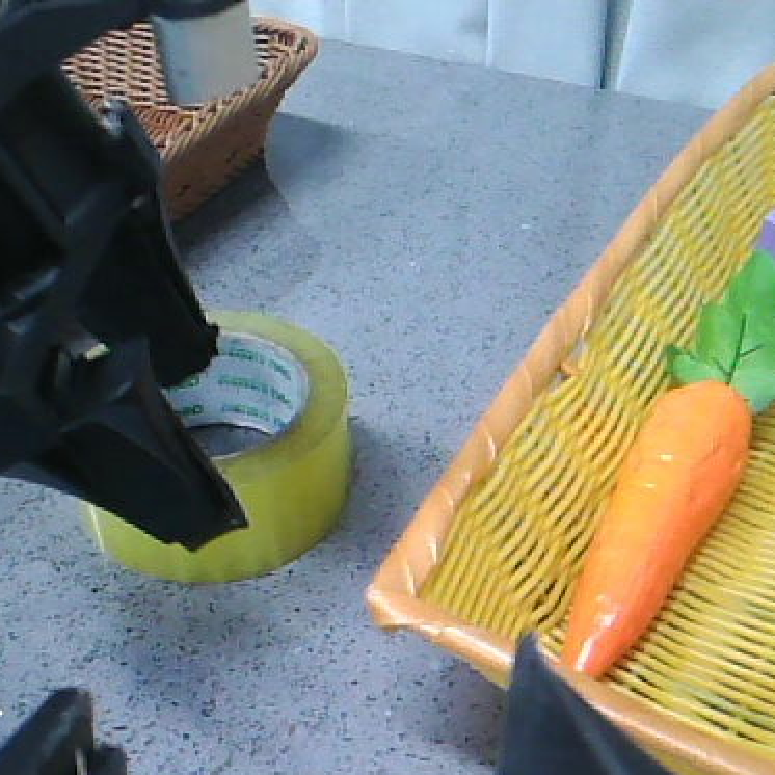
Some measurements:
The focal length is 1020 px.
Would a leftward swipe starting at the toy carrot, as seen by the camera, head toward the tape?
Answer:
yes
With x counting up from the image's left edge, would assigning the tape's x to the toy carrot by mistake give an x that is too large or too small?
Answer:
too small
